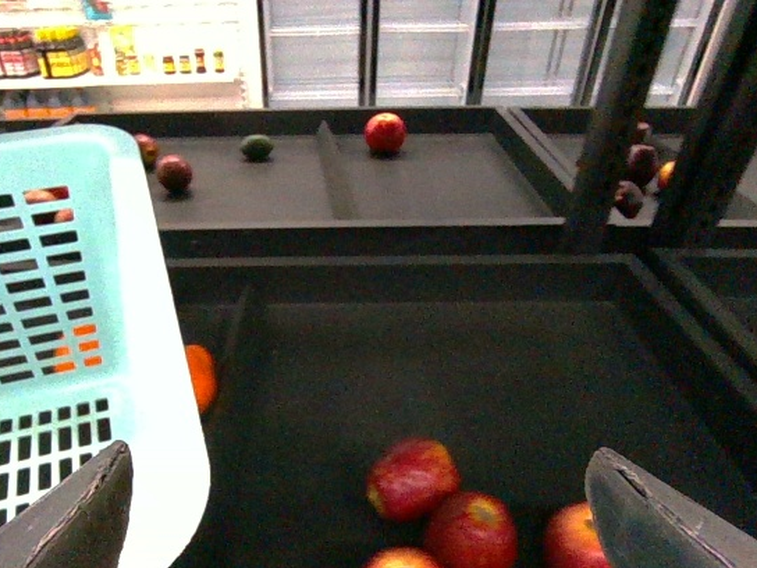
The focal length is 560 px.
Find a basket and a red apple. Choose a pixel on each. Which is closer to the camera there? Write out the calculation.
Basket: at (9, 350), depth ≈ 39.3 cm
Red apple: at (383, 132), depth ≈ 111.0 cm
Depths: 39.3 < 111.0
Closer to the camera: basket
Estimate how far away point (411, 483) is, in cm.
51.6
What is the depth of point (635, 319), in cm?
80.7
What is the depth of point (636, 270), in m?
0.82
